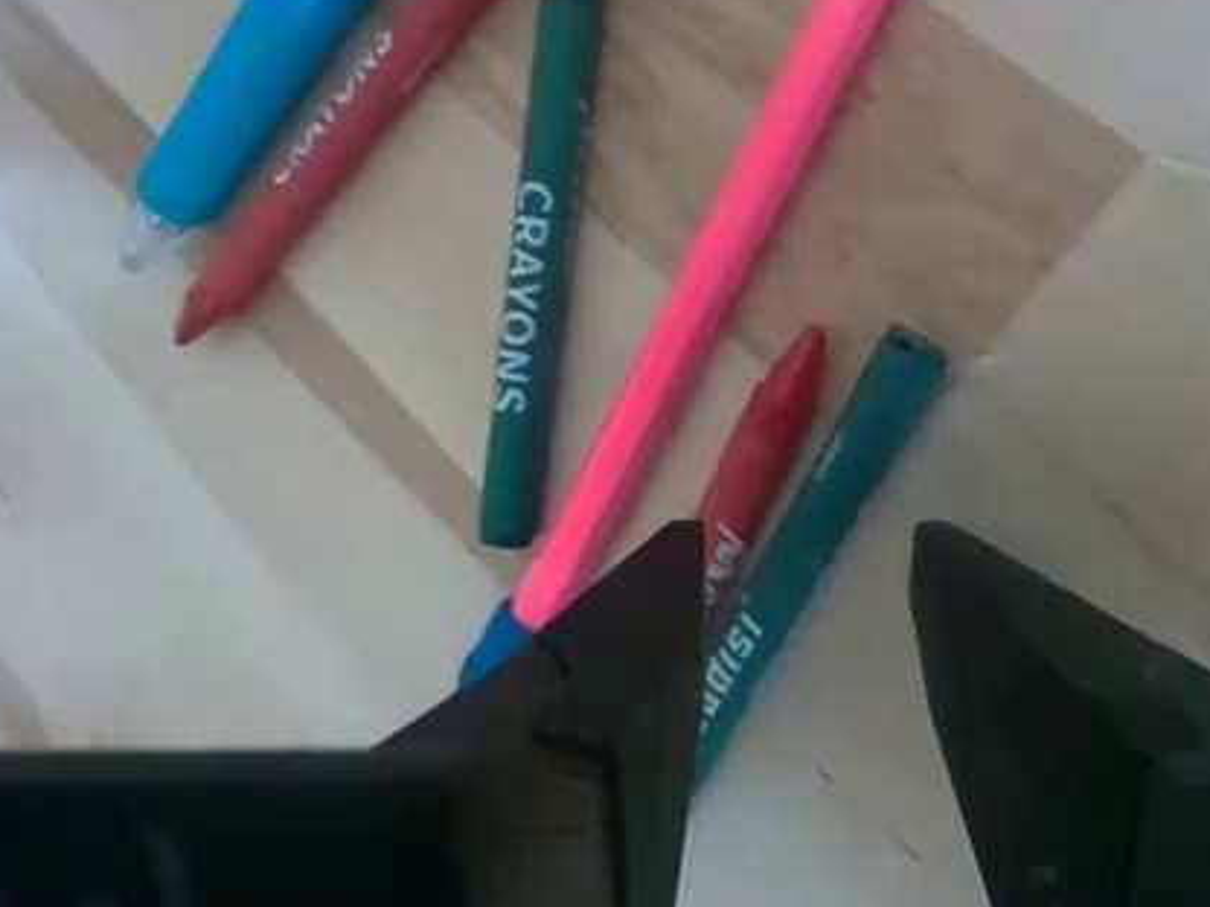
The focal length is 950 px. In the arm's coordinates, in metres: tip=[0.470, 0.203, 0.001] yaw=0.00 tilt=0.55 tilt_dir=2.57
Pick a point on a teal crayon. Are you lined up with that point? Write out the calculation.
Teal crayon: at (812, 521)
Where the gripper would land: (827, 546)
Offset right in the image ≈ -0.001 m
Offset up in the image ≈ 0.003 m
Image right, in the arm's axes = (cos(yaw), sin(yaw)) = (cos(0.00), sin(0.00)) = (1.000, 0.000)
Image up, in the arm's axes = (-sin(yaw), cos(yaw)) = (0.000, 1.000)
Move = offset right × image right + offset up × image up = -0.001 × (1.000, 0.000) + 0.003 × (0.000, 1.000) = (-0.001, 0.003) m
Target = tip + move = (0.470, 0.203) + (-0.001, 0.003) = (0.469, 0.206) m
Distance to move = √((-0.001)² + 0.003²) = 0.003 m
Lined up (within 0.02 m)? 0.003 < 0.02, so yes
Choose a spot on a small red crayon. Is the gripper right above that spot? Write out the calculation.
Small red crayon: at (754, 472)
Where the gripper would land: (827, 546)
Offset right in the image ≈ -0.009 m
Offset up in the image ≈ 0.008 m
Image right, in the arm's axes = (cos(yaw), sin(yaw)) = (cos(0.00), sin(0.00)) = (1.000, 0.000)
Image up, in the arm's axes = (-sin(yaw), cos(yaw)) = (0.000, 1.000)
Move = offset right × image right + offset up × image up = -0.009 × (1.000, 0.000) + 0.008 × (0.000, 1.000) = (-0.009, 0.008) m
Target = tip + move = (0.470, 0.203) + (-0.009, 0.008) = (0.461, 0.211) m
Distance to move = √((-0.009)² + 0.008²) = 0.012 m
Lined up (within 0.02 m)? 0.012 < 0.02, so yes
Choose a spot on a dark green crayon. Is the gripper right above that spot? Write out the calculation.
Dark green crayon: at (539, 210)
Where the gripper would land: (827, 546)
Offset right in the image ≈ -0.040 m
Offset up in the image ≈ 0.042 m
Image right, in the arm's axes = (cos(yaw), sin(yaw)) = (cos(0.00), sin(0.00)) = (1.000, 0.000)
Image up, in the arm's axes = (-sin(yaw), cos(yaw)) = (0.000, 1.000)
Move = offset right × image right + offset up × image up = -0.040 × (1.000, 0.000) + 0.042 × (0.000, 1.000) = (-0.040, 0.042) m
Target = tip + move = (0.470, 0.203) + (-0.040, 0.042) = (0.430, 0.245) m
Distance to move = √((-0.040)² + 0.042²) = 0.058 m
Lined up (within 0.02 m)? 0.058 ≥ 0.02, so no
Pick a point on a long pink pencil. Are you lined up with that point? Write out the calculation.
Long pink pencil: at (743, 210)
Where the gripper would land: (827, 546)
Offset right in the image ≈ -0.011 m
Offset up in the image ≈ 0.041 m
Image right, in the arm's axes = (cos(yaw), sin(yaw)) = (cos(0.00), sin(0.00)) = (1.000, 0.000)
Image up, in the arm's axes = (-sin(yaw), cos(yaw)) = (0.000, 1.000)
Move = offset right × image right + offset up × image up = -0.011 × (1.000, 0.000) + 0.041 × (0.000, 1.000) = (-0.011, 0.041) m
Target = tip + move = (0.470, 0.203) + (-0.011, 0.041) = (0.459, 0.244) m
Distance to move = √((-0.011)² + 0.041²) = 0.042 m
Lined up (within 0.02 m)? 0.042 ≥ 0.02, so no
